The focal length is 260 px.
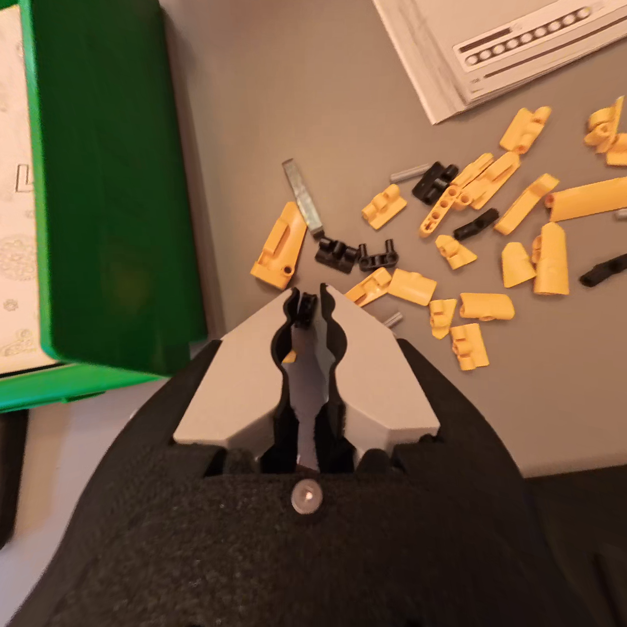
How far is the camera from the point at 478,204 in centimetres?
15.2

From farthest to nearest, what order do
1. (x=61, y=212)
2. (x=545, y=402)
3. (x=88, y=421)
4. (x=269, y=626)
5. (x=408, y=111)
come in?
(x=88, y=421)
(x=408, y=111)
(x=545, y=402)
(x=61, y=212)
(x=269, y=626)

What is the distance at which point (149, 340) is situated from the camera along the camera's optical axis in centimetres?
11.4

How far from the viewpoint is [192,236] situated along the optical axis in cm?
18.4

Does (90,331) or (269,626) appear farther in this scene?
(90,331)

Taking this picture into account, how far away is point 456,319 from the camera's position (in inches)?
5.98

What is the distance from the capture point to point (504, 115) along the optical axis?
0.156 metres

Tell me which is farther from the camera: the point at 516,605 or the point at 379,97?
the point at 379,97

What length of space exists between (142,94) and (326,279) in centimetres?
14.8

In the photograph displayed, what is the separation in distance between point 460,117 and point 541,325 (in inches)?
5.20

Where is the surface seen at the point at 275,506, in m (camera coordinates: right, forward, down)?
(-0.007, 0.048, 0.035)

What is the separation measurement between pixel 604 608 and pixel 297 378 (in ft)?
0.549

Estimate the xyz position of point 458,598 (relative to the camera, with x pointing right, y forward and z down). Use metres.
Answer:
(0.021, 0.039, 0.042)

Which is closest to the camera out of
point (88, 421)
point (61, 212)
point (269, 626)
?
point (269, 626)

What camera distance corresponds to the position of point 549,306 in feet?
0.474

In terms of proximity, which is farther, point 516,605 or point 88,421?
point 88,421

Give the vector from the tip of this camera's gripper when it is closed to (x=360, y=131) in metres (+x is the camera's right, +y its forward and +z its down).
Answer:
(0.030, 0.017, -0.103)

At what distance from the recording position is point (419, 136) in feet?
0.537

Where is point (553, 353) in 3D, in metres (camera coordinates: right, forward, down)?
(0.130, 0.143, 0.022)

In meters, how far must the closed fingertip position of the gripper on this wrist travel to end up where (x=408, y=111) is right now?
0.128

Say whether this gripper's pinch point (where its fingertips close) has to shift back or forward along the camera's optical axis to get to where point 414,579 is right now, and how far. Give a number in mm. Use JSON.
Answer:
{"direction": "back", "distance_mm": 112}

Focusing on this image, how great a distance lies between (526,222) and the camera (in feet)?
0.491

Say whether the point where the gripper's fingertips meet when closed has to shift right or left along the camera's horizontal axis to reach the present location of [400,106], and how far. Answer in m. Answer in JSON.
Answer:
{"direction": "right", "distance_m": 0.055}

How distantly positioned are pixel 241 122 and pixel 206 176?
4.5 centimetres

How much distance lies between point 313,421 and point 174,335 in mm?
94

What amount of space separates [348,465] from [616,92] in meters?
0.260

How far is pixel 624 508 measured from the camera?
0.386 feet
